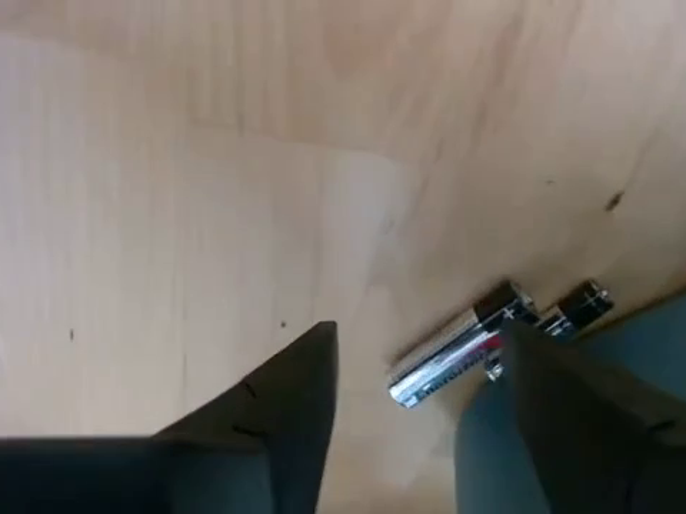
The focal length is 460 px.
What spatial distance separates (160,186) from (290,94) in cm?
3.5

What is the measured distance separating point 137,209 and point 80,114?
22 millimetres

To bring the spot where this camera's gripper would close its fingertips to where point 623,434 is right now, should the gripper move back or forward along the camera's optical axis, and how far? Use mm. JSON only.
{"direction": "back", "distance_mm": 49}

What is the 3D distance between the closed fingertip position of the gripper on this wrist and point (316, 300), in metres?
0.033

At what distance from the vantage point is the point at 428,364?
14.1 centimetres

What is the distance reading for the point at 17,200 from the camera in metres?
0.103

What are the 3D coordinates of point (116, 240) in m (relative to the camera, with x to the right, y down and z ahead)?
(-0.052, -0.004, 0.111)

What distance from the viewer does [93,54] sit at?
0.285 feet

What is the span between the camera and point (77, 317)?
124mm

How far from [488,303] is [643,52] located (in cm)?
7.2

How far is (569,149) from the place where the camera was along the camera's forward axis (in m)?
0.106

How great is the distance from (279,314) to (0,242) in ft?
0.215

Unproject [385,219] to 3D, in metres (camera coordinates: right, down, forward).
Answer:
(0.010, -0.009, 0.114)

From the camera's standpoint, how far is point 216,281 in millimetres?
121

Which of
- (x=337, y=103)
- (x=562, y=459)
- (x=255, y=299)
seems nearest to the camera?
(x=562, y=459)

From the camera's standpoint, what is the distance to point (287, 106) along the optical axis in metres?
0.095

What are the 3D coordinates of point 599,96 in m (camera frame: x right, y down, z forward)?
(0.057, -0.036, 0.098)

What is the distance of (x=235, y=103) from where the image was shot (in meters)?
0.094

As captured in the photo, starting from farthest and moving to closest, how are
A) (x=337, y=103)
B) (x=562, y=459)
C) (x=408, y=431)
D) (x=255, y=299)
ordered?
(x=408, y=431), (x=255, y=299), (x=337, y=103), (x=562, y=459)

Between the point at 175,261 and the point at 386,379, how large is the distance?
76 mm

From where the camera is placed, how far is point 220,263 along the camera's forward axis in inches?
4.61

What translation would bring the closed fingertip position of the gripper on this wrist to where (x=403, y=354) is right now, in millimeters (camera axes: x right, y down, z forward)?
(1, 11, 37)

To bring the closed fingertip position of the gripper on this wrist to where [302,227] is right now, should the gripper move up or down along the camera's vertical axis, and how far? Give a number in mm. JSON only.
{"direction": "up", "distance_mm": 26}

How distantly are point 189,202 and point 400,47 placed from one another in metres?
0.056

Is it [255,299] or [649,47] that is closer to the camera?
[649,47]

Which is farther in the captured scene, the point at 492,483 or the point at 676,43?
the point at 492,483

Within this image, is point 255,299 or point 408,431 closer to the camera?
point 255,299
